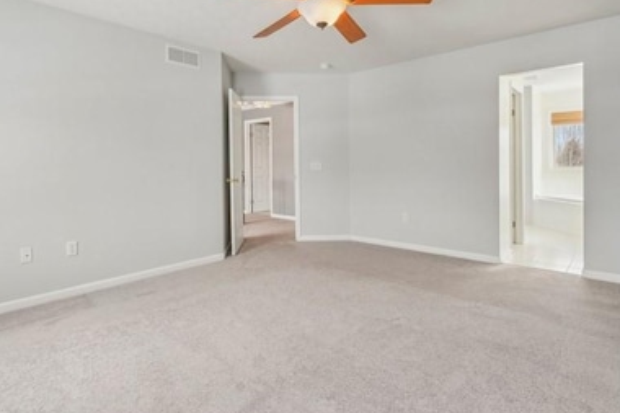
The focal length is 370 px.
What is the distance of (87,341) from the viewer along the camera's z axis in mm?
2450

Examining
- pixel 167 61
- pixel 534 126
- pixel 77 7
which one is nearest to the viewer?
pixel 77 7

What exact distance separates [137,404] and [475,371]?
1.71 metres

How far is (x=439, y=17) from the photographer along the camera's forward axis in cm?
323

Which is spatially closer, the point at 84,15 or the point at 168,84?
the point at 84,15

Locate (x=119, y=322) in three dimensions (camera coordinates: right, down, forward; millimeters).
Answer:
(-1352, 800, 2742)

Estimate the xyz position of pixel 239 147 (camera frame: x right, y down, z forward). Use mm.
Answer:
(-905, -777, 4699)

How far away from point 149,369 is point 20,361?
792mm

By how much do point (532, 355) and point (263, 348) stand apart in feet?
5.12

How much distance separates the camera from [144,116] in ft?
11.8

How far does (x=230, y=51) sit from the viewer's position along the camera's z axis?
4148 mm

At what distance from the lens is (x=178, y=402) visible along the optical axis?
1857 millimetres

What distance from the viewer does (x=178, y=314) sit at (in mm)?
2885

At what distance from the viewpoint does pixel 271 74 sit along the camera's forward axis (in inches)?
205

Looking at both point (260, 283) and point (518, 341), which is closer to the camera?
point (518, 341)

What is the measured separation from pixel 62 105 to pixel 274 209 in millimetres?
5002

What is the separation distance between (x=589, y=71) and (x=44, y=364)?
4.86m

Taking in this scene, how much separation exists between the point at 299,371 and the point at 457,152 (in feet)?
11.0

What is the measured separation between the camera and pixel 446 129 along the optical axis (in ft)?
14.8

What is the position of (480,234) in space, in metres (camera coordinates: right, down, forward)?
(1.95, 0.28, 4.36)

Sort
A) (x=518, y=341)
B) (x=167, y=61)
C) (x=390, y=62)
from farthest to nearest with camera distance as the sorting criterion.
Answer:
(x=390, y=62) > (x=167, y=61) > (x=518, y=341)

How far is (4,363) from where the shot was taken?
222cm

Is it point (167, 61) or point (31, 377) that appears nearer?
point (31, 377)
